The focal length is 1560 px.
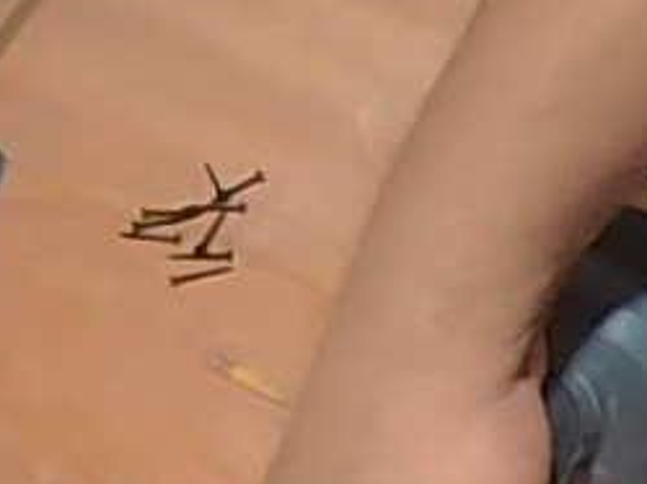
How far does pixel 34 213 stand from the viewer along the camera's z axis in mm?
852

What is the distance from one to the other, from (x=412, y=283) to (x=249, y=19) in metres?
0.654

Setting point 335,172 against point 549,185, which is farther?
point 335,172

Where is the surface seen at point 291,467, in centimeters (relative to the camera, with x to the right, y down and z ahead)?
(-0.8, 5.4, 37.8)

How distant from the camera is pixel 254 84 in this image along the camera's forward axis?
93.3 cm

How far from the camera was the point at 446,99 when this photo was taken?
1.134ft

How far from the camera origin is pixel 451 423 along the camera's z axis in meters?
0.348

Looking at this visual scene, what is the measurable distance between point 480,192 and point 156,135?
571mm

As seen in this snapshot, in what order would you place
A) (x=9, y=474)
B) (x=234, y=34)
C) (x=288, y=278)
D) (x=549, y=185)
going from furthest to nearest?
(x=234, y=34) > (x=288, y=278) > (x=9, y=474) > (x=549, y=185)

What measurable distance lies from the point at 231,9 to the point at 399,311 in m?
0.663

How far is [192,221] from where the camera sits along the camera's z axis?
2.785 ft

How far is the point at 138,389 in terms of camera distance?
0.772m

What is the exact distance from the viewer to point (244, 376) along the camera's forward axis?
768 millimetres

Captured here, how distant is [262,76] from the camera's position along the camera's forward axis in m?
0.938

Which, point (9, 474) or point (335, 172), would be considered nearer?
point (9, 474)

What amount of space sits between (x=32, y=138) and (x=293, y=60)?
16.8 centimetres

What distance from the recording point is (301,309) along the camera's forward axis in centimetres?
79.9

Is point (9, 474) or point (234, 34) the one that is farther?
point (234, 34)

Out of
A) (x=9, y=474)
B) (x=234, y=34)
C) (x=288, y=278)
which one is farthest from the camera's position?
(x=234, y=34)

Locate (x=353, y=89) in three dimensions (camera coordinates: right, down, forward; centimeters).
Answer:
(1.8, -9.2, 93.6)

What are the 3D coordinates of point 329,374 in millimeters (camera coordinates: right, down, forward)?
(2, 31, 370)

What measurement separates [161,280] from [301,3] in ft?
0.833
